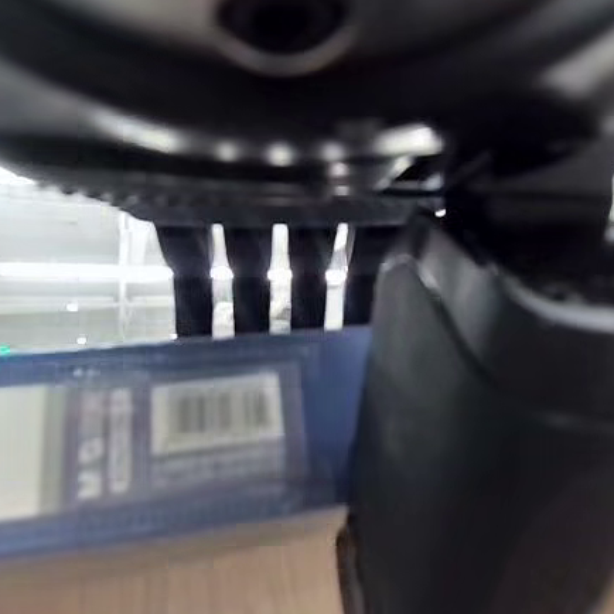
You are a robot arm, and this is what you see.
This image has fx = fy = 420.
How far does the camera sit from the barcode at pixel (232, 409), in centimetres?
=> 7.7
